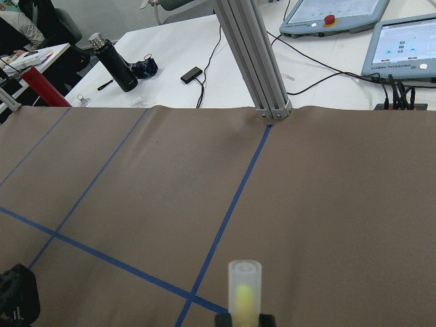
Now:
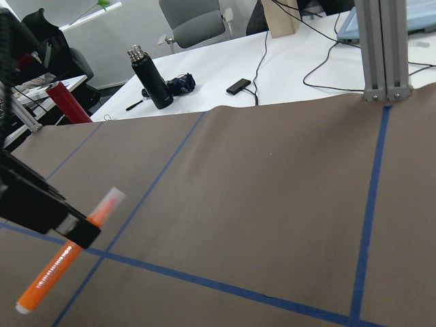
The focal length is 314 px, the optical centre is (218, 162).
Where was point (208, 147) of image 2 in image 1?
[142, 146]
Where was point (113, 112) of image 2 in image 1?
[86, 91]
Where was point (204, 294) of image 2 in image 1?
[112, 270]
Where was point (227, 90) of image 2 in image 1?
[182, 78]
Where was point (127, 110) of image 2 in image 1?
[98, 89]
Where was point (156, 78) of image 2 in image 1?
[119, 64]
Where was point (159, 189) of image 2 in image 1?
[100, 182]
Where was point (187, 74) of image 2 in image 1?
[149, 58]
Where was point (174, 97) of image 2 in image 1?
[139, 80]
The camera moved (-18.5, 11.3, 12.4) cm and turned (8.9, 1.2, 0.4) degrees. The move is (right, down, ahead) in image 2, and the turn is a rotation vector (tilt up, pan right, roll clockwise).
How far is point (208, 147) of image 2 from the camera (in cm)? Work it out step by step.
Match in image 1: (142, 146)
Lens distortion: small
Without the rotation = (142, 146) rotated by (-8.9, -1.2, -0.4) degrees = (135, 196)
Parallax in x = 135 - 208 = -73 px
Pixels from centre = 135 - 218 = -83 px
Depth = (focal length × move right - pixels from centre × move ahead) / parallax = (314 × (-18.5) - (-83) × 12.4) / (-73) = (-5809 - (-1029.2)) / (-73) = -4779.8 / (-73) = 65.5 cm
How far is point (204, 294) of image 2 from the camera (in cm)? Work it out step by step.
Match in image 1: (112, 270)
Lens distortion: small
Without the rotation = (112, 270) rotated by (-8.9, -1.2, -0.4) degrees = (98, 330)
Parallax in x = 98 - 204 = -106 px
Pixels from centre = 98 - 218 = -120 px
Depth = (focal length × move right - pixels from centre × move ahead) / parallax = (314 × (-18.5) - (-120) × 12.4) / (-106) = (-5809 - (-1488)) / (-106) = -4321 / (-106) = 40.8 cm
